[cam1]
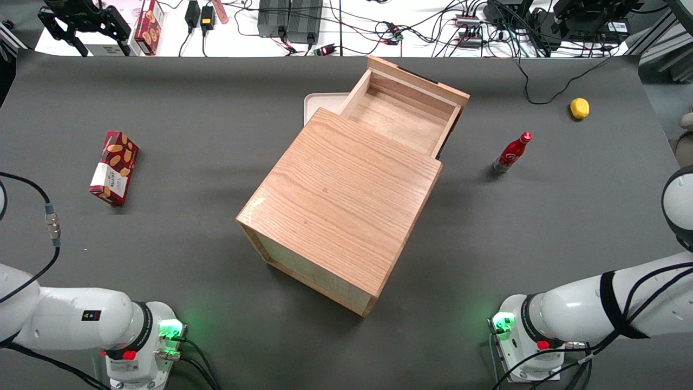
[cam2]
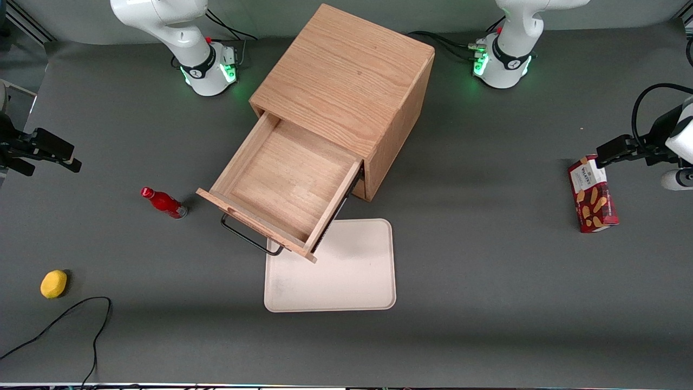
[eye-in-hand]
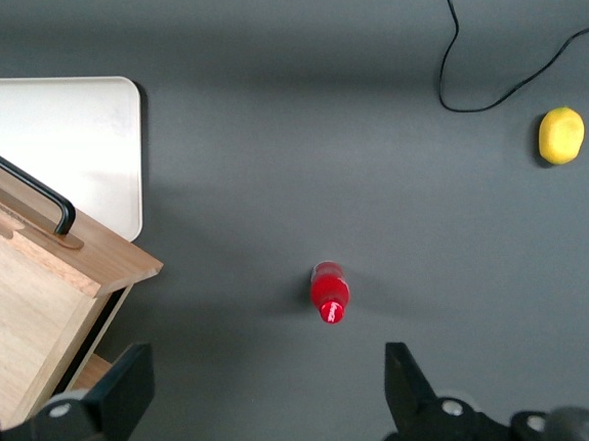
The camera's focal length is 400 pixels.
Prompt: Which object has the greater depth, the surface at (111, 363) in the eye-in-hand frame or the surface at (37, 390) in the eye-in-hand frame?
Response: The surface at (111, 363) in the eye-in-hand frame

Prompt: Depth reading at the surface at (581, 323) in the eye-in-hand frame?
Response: 62.6 centimetres

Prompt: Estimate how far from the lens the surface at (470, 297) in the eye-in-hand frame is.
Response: 63.0 centimetres

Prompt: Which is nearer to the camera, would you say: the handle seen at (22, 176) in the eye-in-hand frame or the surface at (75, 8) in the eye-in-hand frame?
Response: The handle seen at (22, 176) in the eye-in-hand frame

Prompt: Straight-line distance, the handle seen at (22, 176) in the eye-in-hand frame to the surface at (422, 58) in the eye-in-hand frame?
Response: 55.3 centimetres

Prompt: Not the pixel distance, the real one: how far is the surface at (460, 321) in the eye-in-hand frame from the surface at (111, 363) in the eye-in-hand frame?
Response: 58.3 centimetres

